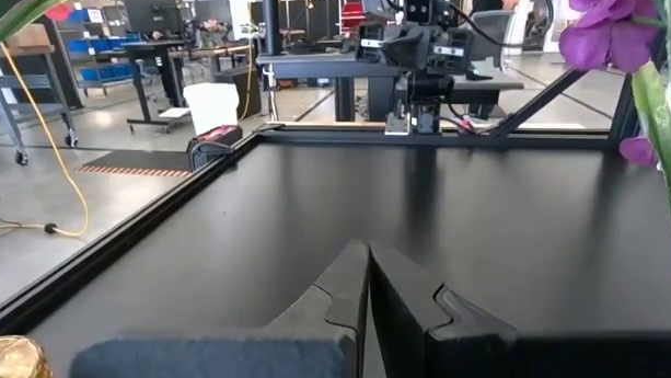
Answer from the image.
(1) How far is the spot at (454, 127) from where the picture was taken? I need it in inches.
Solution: 29.0 in from the camera.
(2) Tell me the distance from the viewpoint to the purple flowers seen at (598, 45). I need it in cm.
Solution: Maybe 14.4 cm.
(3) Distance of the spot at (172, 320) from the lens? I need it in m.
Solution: Its depth is about 0.307 m.
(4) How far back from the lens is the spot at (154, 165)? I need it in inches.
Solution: I'd say 121.0 in.
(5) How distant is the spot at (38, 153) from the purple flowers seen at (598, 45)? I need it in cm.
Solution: Somewhere around 453.5 cm.
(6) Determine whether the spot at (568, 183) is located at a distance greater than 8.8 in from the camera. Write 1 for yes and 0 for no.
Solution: 1
